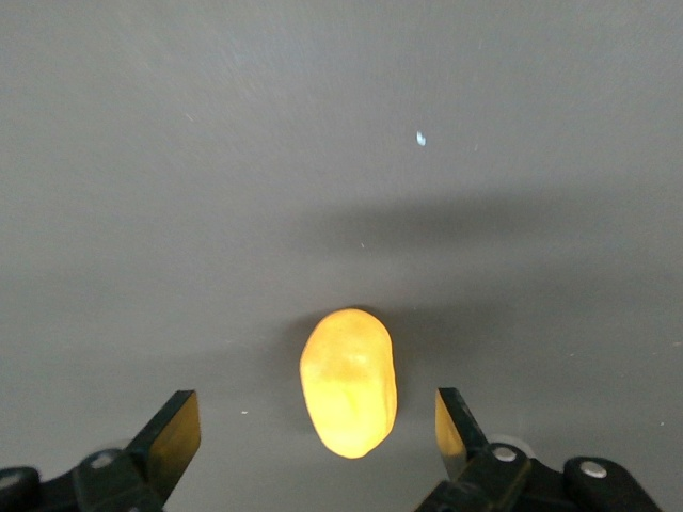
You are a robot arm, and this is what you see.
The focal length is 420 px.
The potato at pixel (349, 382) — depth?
23.3 cm
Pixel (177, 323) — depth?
28.2 cm
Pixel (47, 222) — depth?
26.3 cm
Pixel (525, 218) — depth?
26.0 cm
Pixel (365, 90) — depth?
24.1 cm
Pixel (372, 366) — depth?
23.7 cm
